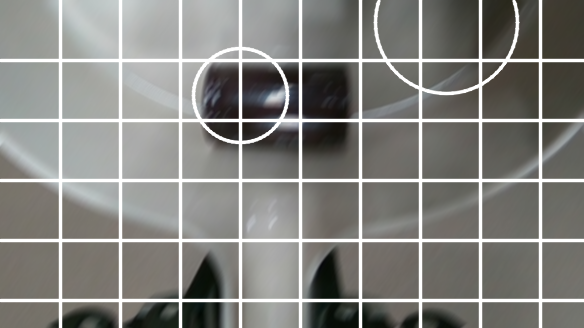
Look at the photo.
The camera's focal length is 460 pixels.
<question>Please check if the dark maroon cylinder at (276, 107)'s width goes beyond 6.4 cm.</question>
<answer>no</answer>
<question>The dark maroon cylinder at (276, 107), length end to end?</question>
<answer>5.4 cm</answer>
